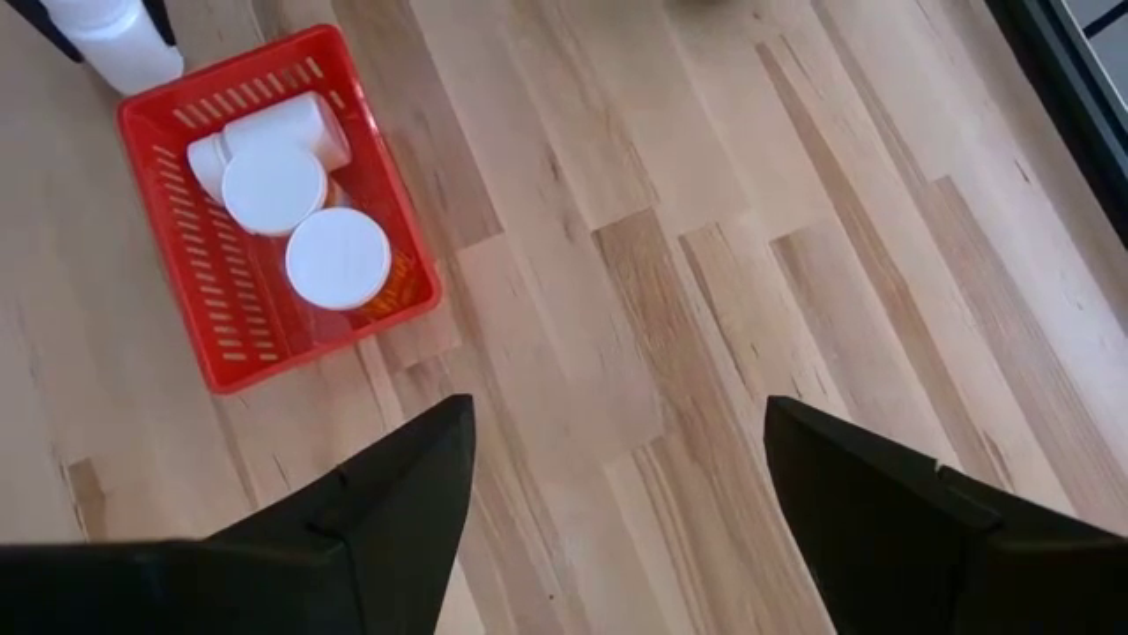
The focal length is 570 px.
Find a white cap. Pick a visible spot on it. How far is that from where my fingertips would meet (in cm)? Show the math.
Where the fingertips would meet: pixel (628, 416), depth ≈ 10.9 cm
White cap: pixel (339, 253), depth ≈ 24.9 cm
Ahead = object depth - fingertip depth = 24.9 - 10.9 = 14.0 cm
Right of the fingertips ≈ -11.2 cm
Down from the fingertips ≈ -4.7 cm
Distance = √(ahead² + right² + down²) = √(14.0² + (-11.2)² + (-4.7)²) = 18.5 cm
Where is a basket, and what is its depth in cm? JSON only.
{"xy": [259, 332], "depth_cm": 30.0}
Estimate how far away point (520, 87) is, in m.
0.333
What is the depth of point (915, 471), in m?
0.073
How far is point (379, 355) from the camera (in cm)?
31.3
